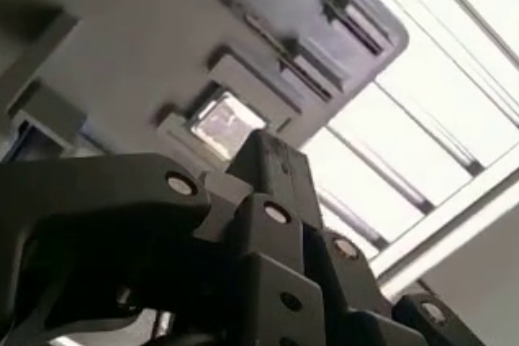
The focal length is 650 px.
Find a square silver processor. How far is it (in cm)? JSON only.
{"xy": [226, 120], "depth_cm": 36.5}
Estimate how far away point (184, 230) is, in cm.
10.8
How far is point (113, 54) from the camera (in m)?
0.357
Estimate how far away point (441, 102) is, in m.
0.378
